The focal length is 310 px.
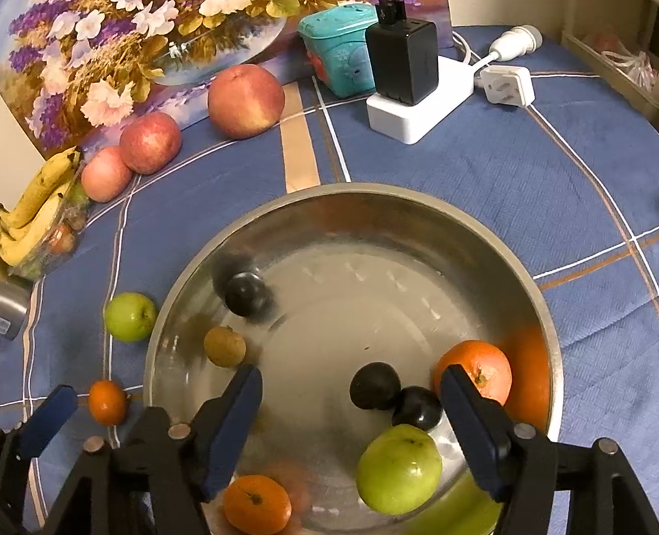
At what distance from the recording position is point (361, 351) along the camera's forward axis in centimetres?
17.1

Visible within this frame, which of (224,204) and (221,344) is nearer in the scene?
(221,344)

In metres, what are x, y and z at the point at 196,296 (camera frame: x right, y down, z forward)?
(-0.087, 0.018, 0.190)

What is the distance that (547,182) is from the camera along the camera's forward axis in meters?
0.187

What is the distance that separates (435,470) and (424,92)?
0.247 m

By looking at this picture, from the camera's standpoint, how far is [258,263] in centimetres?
20.3

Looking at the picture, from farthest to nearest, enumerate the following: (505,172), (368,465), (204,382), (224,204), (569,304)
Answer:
1. (224,204)
2. (505,172)
3. (204,382)
4. (569,304)
5. (368,465)

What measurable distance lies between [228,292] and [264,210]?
5.6 cm

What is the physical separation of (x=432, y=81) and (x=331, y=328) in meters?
0.204

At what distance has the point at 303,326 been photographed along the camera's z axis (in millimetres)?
186

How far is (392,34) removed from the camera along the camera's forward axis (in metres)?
0.165

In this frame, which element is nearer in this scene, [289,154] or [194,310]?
[194,310]

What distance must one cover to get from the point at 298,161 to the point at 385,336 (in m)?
0.157

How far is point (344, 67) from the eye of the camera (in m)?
0.250

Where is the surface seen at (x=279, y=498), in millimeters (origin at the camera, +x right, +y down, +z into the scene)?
(-28, 117, 126)

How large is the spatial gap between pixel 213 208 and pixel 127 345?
13.8cm

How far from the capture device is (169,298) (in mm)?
182

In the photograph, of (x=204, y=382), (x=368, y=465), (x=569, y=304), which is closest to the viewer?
(x=368, y=465)

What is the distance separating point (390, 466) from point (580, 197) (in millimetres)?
224

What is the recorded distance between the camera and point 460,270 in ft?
0.541

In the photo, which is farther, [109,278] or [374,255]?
[109,278]

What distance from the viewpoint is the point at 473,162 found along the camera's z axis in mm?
212

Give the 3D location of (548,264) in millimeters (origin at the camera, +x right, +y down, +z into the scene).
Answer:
(138, -4, 162)
